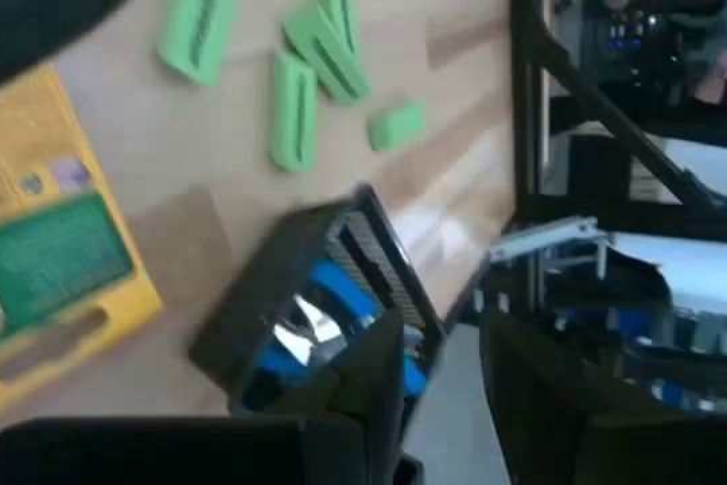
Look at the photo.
Q1. With respect to the gripper, is the yellow-orange printed box at x=47, y=263 located on the left or on the right?
A1. left

Q2. The yellow-orange printed box at x=47, y=263: how far above or below the gripper axis, as the wrist camera sees it in m?
A2. up 0.003

Q3. would 0.02 m of forward travel leave the gripper short of the yellow-orange printed box at x=47, y=263
A3. yes

